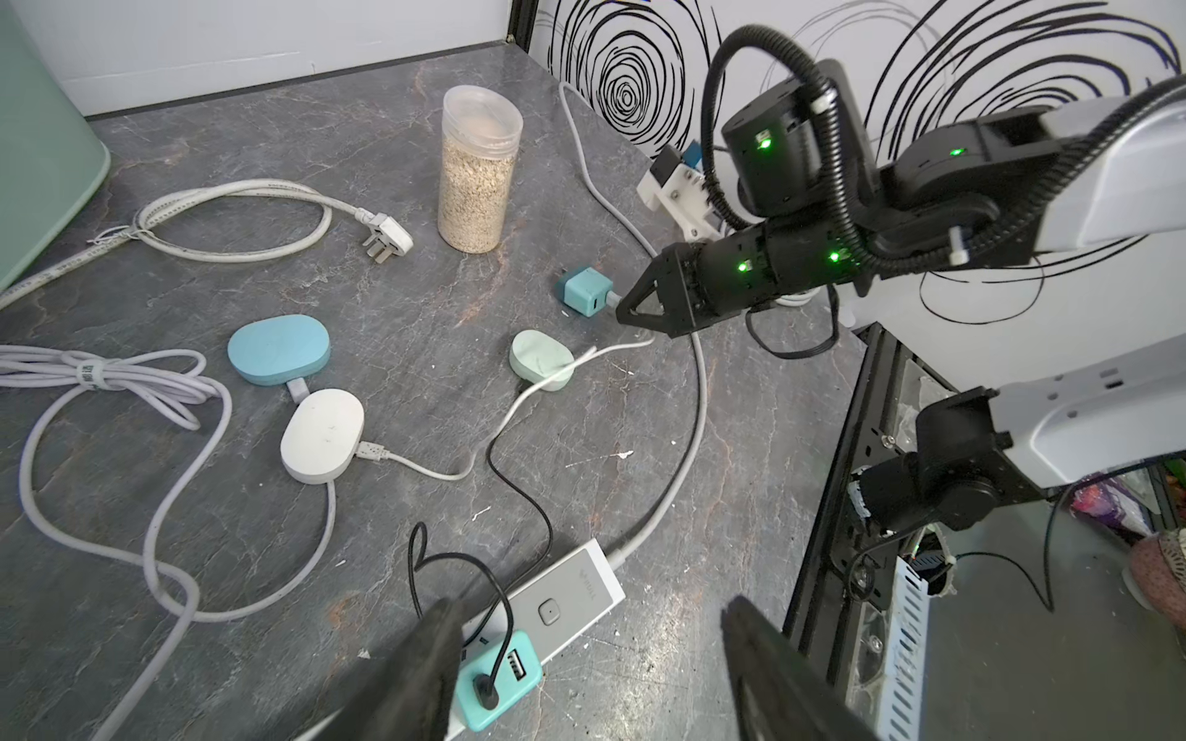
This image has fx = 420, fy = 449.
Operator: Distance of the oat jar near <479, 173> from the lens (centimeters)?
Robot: around 35.8cm
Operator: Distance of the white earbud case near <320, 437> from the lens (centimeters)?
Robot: around 27.2cm
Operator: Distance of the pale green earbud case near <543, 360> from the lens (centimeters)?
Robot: around 36.5cm
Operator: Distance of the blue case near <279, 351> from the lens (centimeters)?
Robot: around 29.1cm
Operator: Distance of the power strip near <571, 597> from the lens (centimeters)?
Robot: around 27.4cm
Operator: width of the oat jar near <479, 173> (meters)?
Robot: around 0.062m
